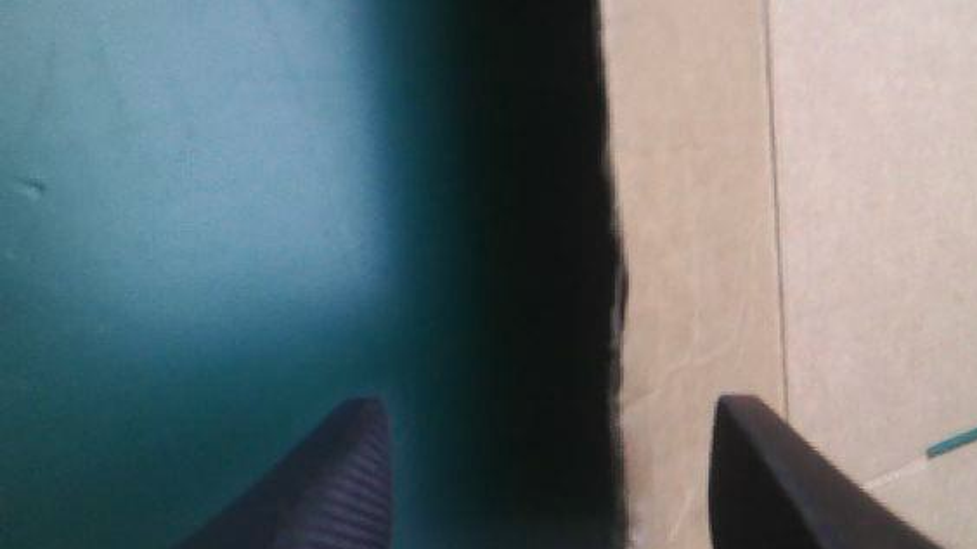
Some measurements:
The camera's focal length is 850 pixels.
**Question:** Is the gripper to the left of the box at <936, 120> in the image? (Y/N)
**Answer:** Y

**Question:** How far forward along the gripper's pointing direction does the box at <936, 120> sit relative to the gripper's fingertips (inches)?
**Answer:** 5.7 inches

